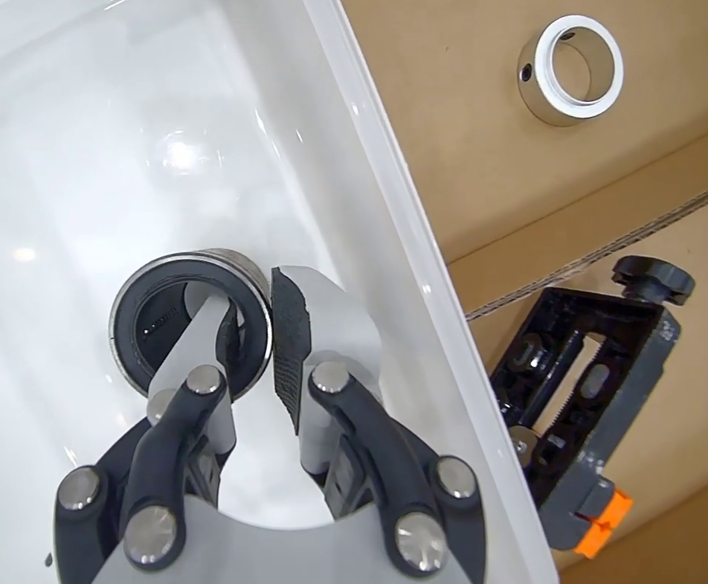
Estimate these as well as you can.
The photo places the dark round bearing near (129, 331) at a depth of 4.4 inches.
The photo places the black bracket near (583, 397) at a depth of 6.2 inches.
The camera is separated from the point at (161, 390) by 3.1 inches.
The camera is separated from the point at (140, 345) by 4.5 inches.
